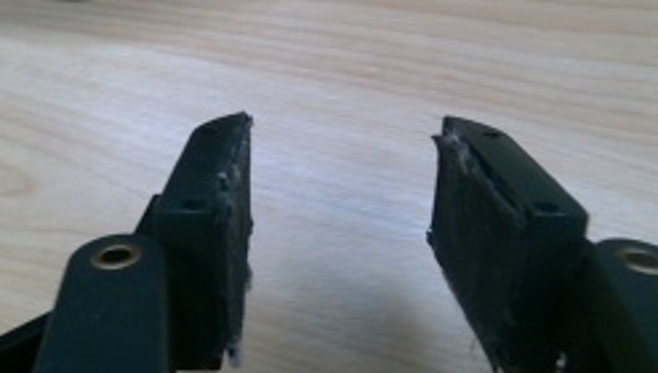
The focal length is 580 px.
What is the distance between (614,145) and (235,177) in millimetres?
105

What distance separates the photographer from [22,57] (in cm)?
15.6

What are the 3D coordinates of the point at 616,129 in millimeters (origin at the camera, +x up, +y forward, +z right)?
(15, 149, 72)

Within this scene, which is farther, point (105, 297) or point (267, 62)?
point (267, 62)

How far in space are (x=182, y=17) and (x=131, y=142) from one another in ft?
0.139

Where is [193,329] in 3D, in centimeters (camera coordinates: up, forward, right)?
(-1.9, 7.7, -1.8)

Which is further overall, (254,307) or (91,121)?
(91,121)

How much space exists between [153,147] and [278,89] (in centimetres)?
3.6

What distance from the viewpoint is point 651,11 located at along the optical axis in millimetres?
167

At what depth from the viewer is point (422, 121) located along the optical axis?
0.487 ft

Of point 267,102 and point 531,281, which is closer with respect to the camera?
point 531,281

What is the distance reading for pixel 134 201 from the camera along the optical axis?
0.137 metres

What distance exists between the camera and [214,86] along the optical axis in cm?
15.2

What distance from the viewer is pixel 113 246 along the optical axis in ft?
0.233

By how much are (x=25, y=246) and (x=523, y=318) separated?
4.31 inches

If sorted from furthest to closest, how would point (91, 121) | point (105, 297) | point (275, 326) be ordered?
1. point (91, 121)
2. point (275, 326)
3. point (105, 297)

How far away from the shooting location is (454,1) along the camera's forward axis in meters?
0.167

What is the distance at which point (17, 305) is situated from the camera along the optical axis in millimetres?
125

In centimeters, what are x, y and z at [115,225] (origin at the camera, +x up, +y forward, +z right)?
(-0.9, 13.5, -5.0)

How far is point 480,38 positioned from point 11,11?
136mm

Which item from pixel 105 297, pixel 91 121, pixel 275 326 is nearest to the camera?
pixel 105 297

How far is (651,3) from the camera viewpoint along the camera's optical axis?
16.9 cm

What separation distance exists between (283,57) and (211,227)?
0.305ft
